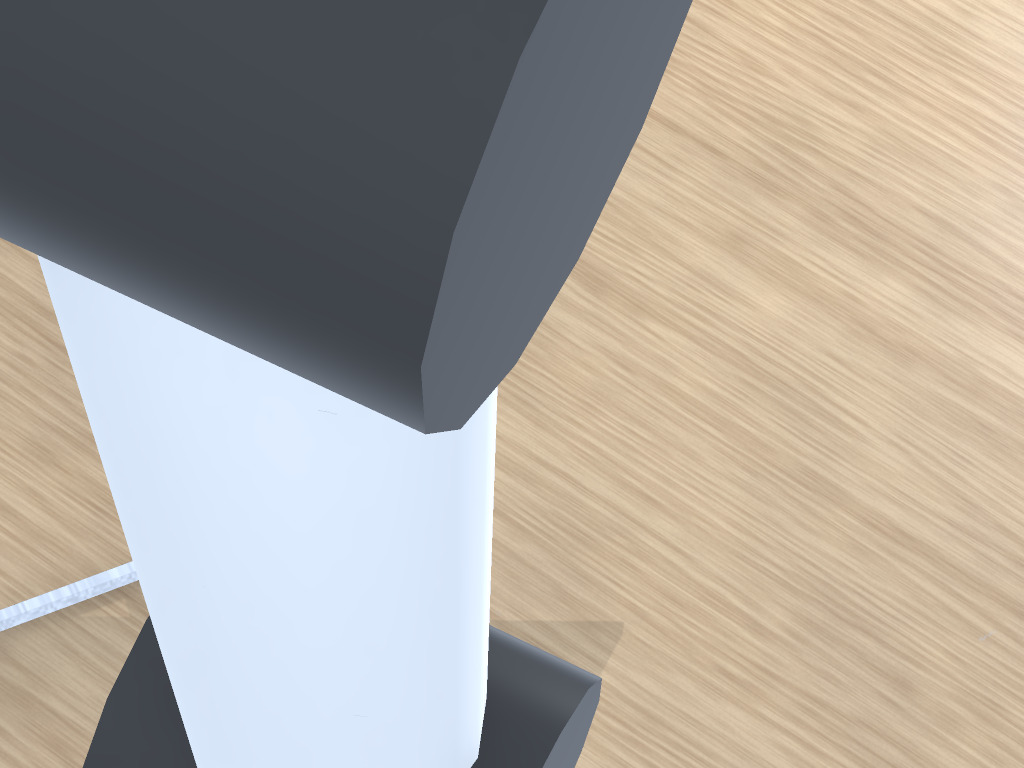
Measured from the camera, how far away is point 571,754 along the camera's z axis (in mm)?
542

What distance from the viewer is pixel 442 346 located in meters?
0.248

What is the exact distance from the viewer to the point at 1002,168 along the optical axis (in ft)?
2.759

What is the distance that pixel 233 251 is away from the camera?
24.4 centimetres

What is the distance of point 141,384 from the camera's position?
309 mm

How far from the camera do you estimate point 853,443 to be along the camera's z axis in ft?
2.542

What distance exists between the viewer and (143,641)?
19.96 inches

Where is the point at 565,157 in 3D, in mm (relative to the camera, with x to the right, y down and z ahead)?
(5, -22, 265)

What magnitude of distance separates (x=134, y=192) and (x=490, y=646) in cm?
28.5

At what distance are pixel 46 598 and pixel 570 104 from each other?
481 mm

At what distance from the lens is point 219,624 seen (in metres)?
0.383

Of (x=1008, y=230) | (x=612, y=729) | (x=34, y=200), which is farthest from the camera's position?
(x=1008, y=230)

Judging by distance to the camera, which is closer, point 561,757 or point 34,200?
point 34,200

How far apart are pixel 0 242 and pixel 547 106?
0.558 meters

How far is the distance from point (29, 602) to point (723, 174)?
0.257 meters

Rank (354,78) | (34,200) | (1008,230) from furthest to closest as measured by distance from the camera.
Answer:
(1008,230), (34,200), (354,78)

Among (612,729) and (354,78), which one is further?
(612,729)

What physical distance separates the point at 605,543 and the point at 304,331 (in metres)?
0.502

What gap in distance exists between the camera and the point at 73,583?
715 millimetres

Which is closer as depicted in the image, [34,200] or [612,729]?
[34,200]

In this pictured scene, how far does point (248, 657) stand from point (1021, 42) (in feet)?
1.785

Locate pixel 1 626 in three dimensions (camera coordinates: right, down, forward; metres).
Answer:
(-0.135, 0.064, 0.707)

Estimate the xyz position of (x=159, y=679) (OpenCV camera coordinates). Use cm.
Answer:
(-6.7, 5.6, 50.5)
